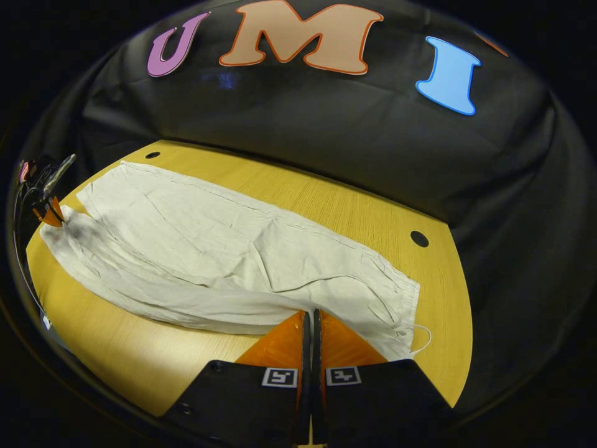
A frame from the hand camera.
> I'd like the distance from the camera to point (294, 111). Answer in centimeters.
40 cm
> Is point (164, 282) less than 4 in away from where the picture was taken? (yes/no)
No
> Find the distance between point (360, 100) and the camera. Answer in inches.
13 in
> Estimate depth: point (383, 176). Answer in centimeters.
45 cm
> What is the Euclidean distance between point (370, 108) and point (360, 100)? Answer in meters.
0.03 m
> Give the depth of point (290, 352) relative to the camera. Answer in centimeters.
9 cm
